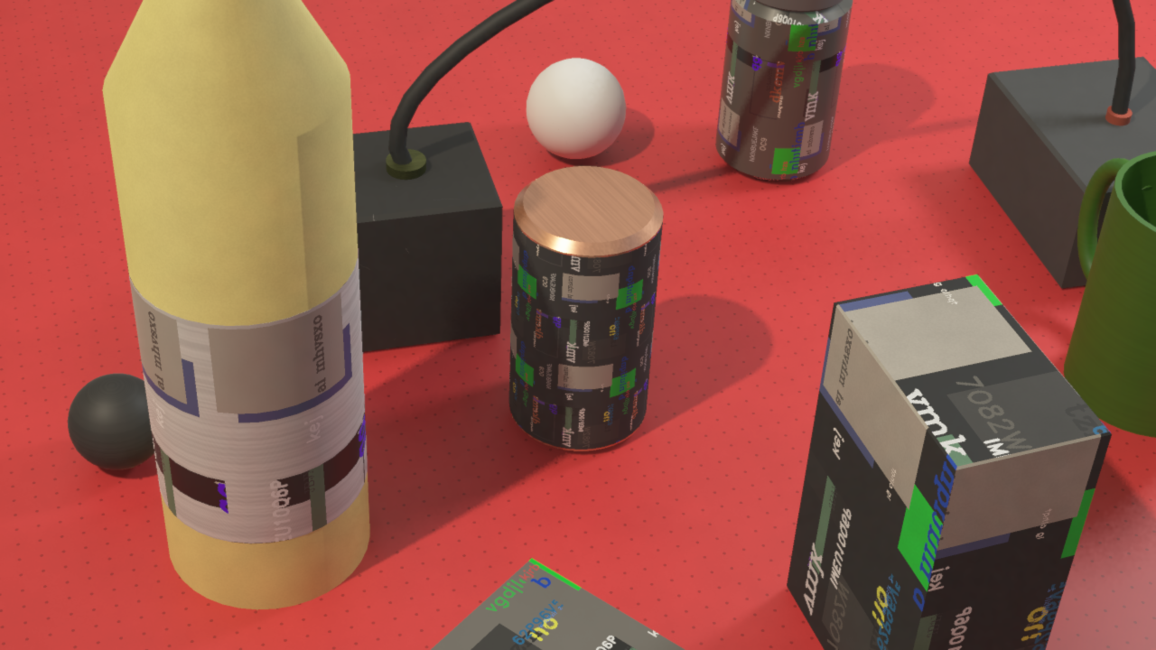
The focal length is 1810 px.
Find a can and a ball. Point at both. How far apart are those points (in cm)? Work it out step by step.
Can: at (582, 306), depth ≈ 79.1 cm
Ball: at (112, 422), depth ≈ 80.0 cm
Difference in the image plane ≈ 21.4 cm
Depth difference = 80.0 − 79.1 = 0.9 cm
Distance = √(difference in the image plane² + depth difference²) = √(21.4² + 0.9²) = 21.4 cm
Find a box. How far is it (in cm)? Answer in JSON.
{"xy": [940, 478], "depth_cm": 63.2}
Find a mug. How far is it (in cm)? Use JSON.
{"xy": [1118, 298], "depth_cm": 84.6}
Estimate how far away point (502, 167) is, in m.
1.031
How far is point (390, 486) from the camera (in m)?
0.828
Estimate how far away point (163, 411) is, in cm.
71.3
